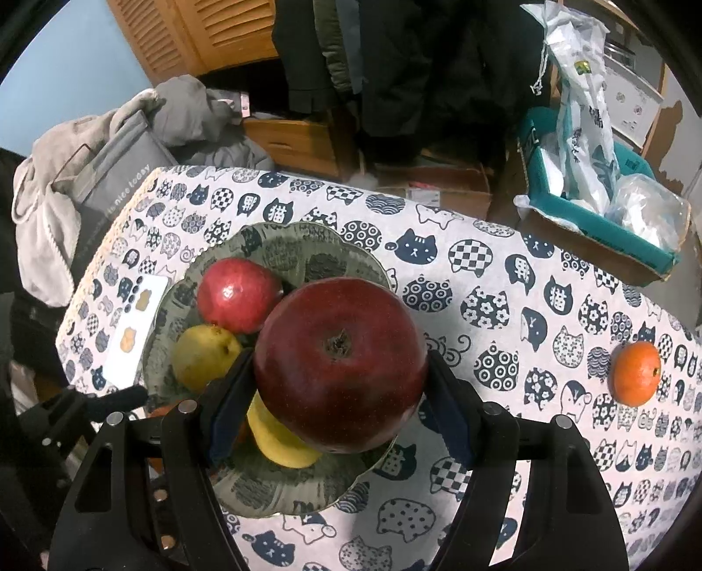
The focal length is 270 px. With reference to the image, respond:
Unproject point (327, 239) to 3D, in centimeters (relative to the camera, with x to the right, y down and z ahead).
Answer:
(-1.1, -4.3, 25.7)

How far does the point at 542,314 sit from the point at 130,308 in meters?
0.47

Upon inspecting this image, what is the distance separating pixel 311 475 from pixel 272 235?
235 millimetres

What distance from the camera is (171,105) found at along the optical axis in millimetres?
487

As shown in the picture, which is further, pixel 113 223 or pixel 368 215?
pixel 113 223

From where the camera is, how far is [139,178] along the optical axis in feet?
1.29

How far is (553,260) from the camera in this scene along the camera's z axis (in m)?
0.20

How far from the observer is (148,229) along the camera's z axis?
0.34 meters

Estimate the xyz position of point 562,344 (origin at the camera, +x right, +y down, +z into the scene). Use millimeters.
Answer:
(198, 53, 176)

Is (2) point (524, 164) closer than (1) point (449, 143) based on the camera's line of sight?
Yes

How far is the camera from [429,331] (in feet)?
0.67

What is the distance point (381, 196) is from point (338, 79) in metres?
0.30

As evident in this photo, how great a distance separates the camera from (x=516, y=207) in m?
0.36

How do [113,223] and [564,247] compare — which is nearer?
[564,247]

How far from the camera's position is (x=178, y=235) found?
0.33 metres

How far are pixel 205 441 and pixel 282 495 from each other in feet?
0.57

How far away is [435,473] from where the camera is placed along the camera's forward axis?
148 mm
